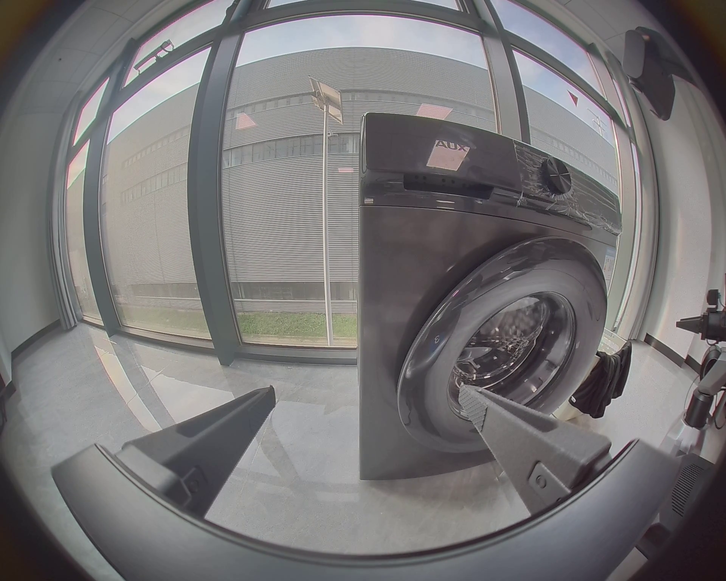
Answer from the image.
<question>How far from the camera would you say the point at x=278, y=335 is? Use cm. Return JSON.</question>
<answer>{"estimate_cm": 103.3}</answer>
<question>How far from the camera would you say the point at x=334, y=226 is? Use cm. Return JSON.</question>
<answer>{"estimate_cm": 86.0}</answer>
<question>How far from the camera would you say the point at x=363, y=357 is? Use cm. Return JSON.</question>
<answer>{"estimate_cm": 28.7}</answer>
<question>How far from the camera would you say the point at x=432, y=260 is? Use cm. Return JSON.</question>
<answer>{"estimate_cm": 24.1}</answer>
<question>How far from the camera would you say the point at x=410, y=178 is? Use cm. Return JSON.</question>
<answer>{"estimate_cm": 20.5}</answer>
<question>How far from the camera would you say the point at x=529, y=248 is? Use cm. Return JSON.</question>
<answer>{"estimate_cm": 22.6}</answer>
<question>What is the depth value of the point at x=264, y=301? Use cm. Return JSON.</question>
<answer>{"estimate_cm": 97.2}</answer>
